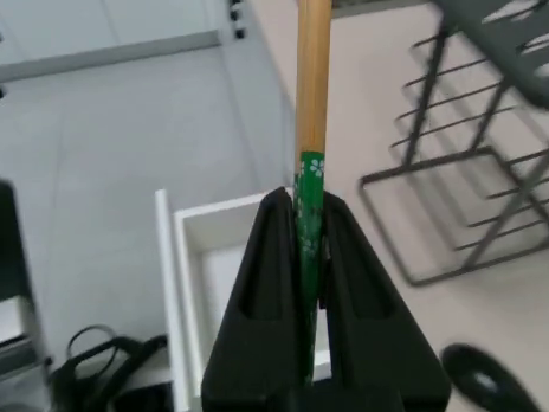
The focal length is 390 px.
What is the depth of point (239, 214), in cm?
71.3
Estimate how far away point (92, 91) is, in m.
1.634
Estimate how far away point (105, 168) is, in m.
1.414
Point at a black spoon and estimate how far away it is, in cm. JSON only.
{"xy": [483, 373], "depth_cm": 26.6}
